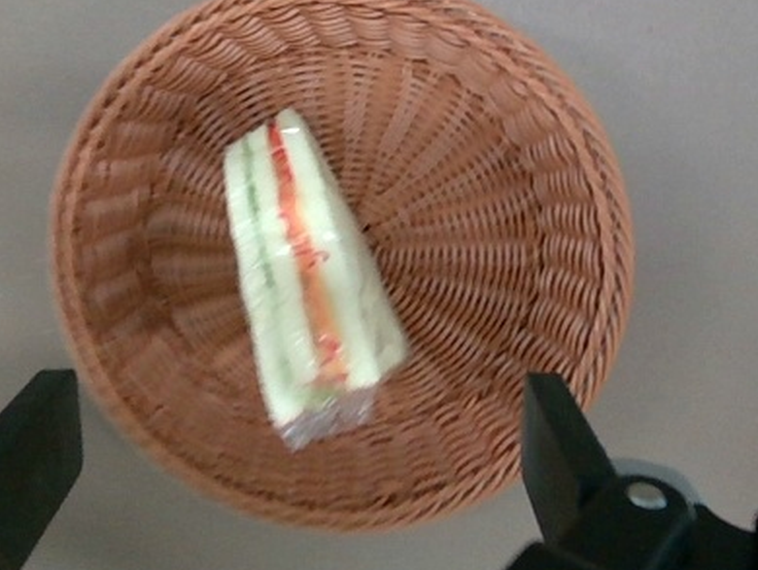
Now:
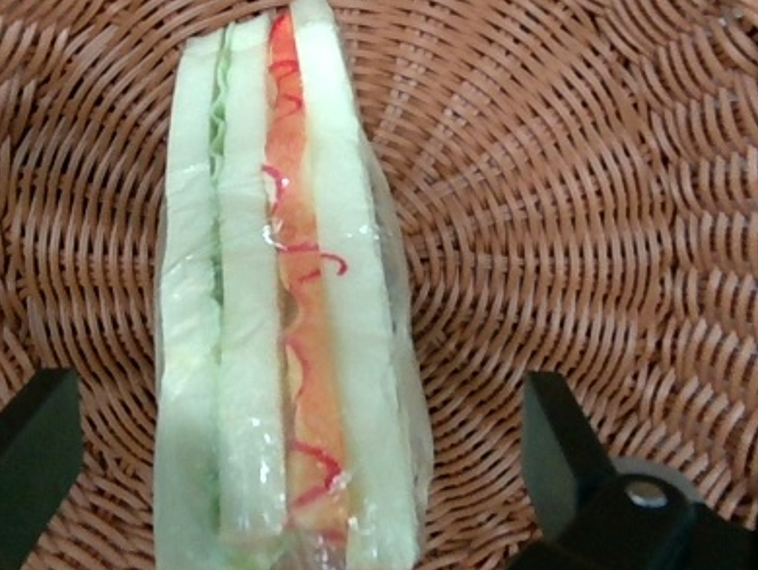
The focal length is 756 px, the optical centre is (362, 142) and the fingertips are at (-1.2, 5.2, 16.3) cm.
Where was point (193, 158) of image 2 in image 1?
[243, 216]
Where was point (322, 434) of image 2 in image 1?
[329, 335]
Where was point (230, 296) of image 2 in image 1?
[275, 282]
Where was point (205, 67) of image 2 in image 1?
[238, 162]
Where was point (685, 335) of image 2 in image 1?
[542, 309]
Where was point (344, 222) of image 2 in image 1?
[323, 234]
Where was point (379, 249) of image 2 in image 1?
[343, 244]
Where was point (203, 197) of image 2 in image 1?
[252, 236]
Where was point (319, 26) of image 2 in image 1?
[295, 128]
